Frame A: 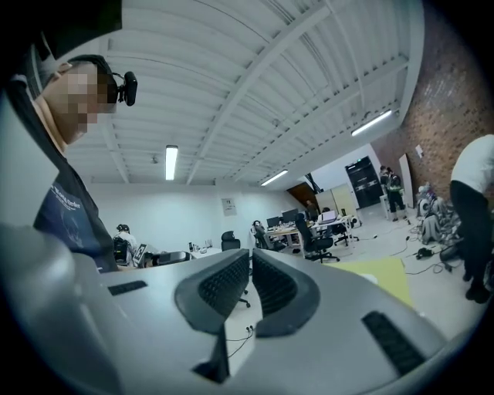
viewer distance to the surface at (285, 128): 227 centimetres
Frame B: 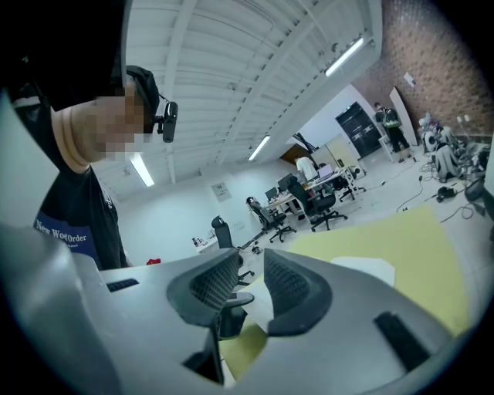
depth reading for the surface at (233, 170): 422 centimetres
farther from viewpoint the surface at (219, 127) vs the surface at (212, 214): the surface at (212, 214)
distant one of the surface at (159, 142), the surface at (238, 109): the surface at (238, 109)
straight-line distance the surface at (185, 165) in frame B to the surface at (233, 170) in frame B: 169 centimetres
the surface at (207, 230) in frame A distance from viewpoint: 326 centimetres
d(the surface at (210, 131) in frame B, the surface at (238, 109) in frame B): 81 centimetres
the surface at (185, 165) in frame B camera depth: 313 centimetres
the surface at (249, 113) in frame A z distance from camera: 175 centimetres
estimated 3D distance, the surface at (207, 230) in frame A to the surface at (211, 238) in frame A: 27 centimetres
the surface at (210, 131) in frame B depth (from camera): 242 centimetres
